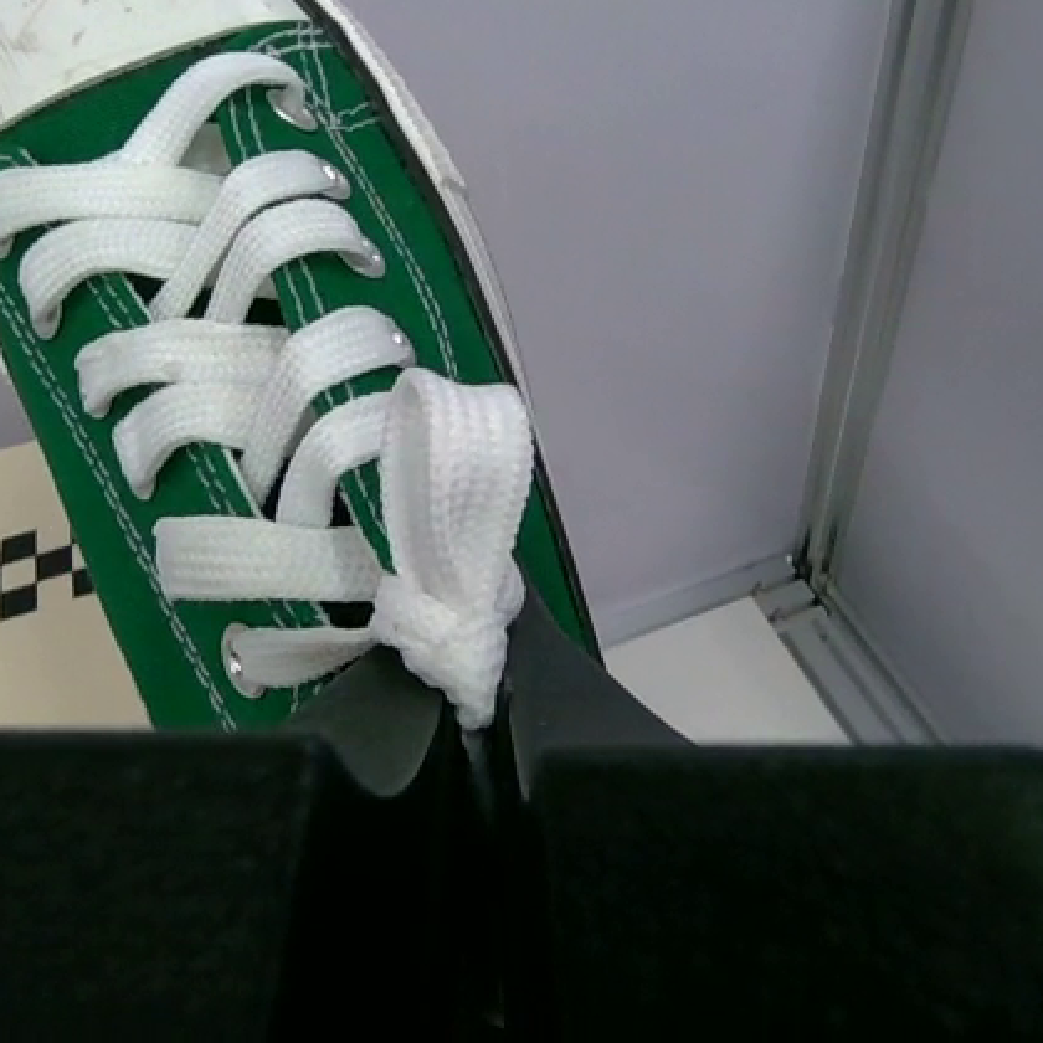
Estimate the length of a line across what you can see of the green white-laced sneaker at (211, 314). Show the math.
True span ≈ 7.5 cm
Edges: (21, 396), (466, 206)
Span in pixels = √((466 − 21)² + (396 − 206)²) = 484 px
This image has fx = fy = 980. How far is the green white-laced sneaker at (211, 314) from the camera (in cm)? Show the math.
Distance from the camera = focal length × true span ÷ span in pixels = 980 × 7.5 ÷ 484 = 15.2 cm
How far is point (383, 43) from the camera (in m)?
0.461
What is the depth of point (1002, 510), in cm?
60.9
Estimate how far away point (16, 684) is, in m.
0.296
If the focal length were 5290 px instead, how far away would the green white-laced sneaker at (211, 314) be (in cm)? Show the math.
Distance from the camera = focal length × true span ÷ span in pixels = 5290 × 7.5 ÷ 484 = 82.0 cm
